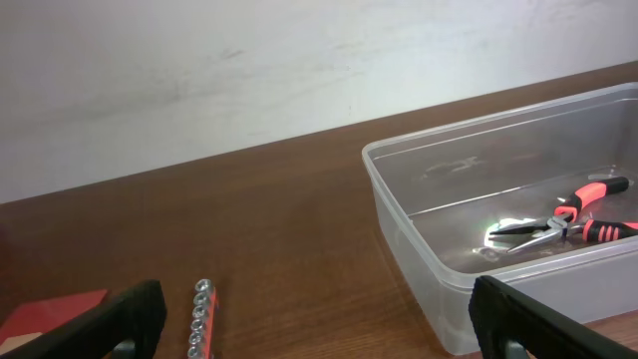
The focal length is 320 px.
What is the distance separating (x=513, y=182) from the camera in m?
0.373

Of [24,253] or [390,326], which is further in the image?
[24,253]

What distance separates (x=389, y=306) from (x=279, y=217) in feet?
0.613

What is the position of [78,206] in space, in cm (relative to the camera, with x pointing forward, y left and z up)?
(53.6, 40.4, -4.5)

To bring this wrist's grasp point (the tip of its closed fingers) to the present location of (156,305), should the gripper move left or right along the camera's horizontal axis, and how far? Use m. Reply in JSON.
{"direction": "left", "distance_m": 0.045}

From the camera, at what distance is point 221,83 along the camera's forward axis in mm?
560

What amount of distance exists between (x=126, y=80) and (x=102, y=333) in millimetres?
573

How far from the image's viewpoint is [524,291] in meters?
0.194

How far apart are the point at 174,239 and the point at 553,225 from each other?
1.401 feet

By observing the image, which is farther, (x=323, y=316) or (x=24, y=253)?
(x=24, y=253)

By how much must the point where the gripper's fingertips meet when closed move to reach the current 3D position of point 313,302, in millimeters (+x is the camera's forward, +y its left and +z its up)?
(204, 5, -79)

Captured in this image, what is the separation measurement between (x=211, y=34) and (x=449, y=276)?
51.0 centimetres

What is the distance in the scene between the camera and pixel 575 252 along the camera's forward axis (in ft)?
0.620

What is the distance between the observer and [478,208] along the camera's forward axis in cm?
36.4

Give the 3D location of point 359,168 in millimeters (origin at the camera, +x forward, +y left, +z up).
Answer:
(490, -59, 18)

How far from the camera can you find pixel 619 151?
1.203 feet

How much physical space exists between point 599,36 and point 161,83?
2.739ft

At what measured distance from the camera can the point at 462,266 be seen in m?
0.303

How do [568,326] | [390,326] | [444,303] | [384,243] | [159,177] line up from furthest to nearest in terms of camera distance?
1. [159,177]
2. [384,243]
3. [390,326]
4. [444,303]
5. [568,326]

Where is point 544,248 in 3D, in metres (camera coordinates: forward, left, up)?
(0.304, -0.213, -0.065)

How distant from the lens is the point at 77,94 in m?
0.529

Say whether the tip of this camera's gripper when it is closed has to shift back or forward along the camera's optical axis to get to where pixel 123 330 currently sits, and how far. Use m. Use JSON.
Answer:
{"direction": "back", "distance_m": 0.019}

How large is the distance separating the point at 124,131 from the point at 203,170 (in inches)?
6.18

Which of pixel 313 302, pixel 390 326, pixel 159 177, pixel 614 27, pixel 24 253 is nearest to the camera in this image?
pixel 390 326

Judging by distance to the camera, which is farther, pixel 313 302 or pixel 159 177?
pixel 159 177

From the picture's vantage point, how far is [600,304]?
0.737 ft

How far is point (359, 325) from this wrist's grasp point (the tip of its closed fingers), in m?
0.199
